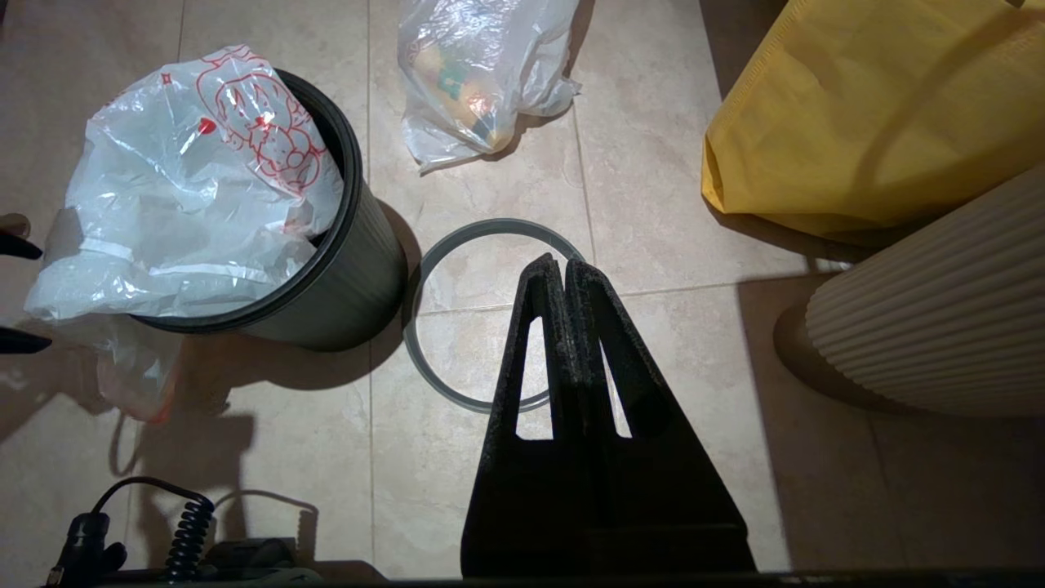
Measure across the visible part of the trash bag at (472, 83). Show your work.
True size ≈ 22.5 cm
Opposite edges: (406, 86), (571, 81)
Size in the image = √((571 - 406)² + (86 - 81)²) = 165 px
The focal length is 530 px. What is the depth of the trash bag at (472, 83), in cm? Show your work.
Distance = focal length × true size / size in the image = 530 × 22.5 / 165 = 72.3 cm
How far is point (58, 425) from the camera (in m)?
0.67
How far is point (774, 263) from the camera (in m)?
0.68
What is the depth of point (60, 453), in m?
0.66
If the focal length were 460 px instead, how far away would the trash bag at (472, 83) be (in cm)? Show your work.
Distance = focal length × true size / size in the image = 460 × 22.5 / 165 = 62.7 cm
